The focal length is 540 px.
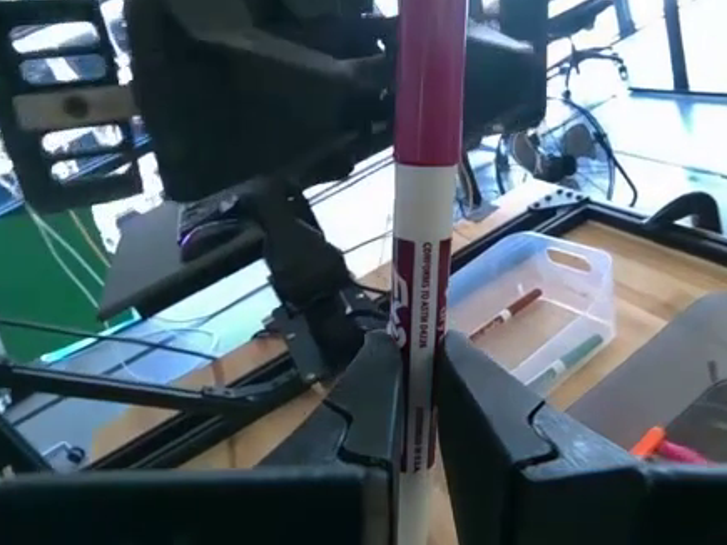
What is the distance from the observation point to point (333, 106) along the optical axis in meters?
0.11

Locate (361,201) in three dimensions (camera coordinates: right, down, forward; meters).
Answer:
(-0.010, -0.450, 3.420)

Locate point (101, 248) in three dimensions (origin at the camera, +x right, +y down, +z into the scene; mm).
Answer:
(-1508, -141, 3117)

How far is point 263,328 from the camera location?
805mm

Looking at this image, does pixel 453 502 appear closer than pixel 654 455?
Yes

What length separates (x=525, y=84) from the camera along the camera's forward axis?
0.11 metres

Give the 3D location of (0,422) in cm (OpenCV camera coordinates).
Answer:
(-36.7, 15.1, 55.1)

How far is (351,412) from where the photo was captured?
72mm

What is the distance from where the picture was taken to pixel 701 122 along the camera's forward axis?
271.9cm

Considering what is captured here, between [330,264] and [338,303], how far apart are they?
50 mm

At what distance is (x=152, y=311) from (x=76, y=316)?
8.469ft

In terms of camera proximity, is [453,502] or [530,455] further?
[453,502]

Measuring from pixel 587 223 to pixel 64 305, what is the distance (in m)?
3.22

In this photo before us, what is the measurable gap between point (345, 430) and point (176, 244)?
3.645 feet

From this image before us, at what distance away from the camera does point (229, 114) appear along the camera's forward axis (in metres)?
0.14

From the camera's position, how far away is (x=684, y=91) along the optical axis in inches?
119.14

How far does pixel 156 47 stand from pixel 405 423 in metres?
0.11

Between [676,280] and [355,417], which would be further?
[676,280]

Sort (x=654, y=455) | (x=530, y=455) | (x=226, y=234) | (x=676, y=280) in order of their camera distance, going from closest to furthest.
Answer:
(x=530, y=455) → (x=654, y=455) → (x=676, y=280) → (x=226, y=234)

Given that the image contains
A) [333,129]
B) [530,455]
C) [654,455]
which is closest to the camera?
[530,455]

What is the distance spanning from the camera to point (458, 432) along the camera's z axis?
8.2 centimetres

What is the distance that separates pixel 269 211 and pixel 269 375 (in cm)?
22.5

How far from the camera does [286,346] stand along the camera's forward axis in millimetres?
745
